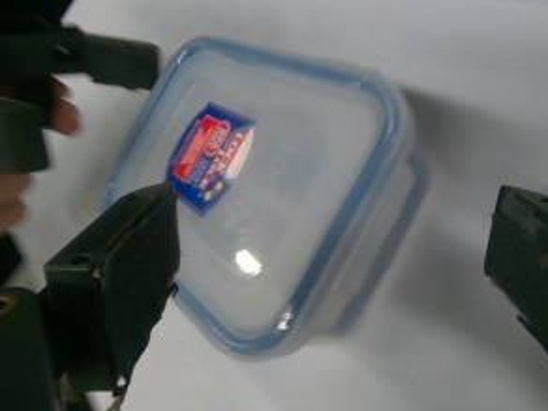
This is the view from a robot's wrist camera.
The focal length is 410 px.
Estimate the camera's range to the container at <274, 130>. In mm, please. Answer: Approx. 131 mm
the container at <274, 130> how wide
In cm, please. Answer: Approx. 11.6 cm
